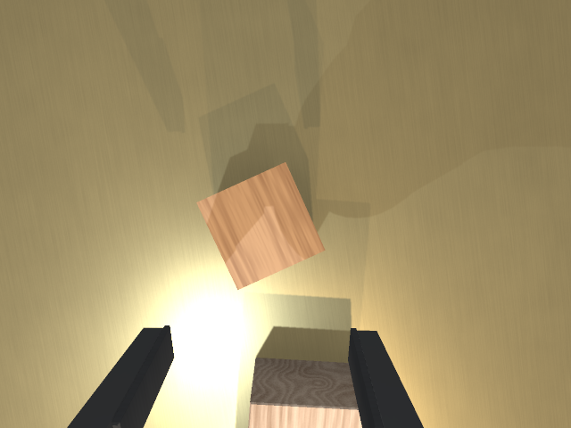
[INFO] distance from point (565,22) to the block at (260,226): 22.3 cm.
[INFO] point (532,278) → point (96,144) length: 28.1 cm.
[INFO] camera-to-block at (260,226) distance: 16.0 cm.
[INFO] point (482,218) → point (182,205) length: 18.5 cm.
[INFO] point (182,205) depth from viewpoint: 20.4 cm.
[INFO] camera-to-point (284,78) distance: 20.1 cm.
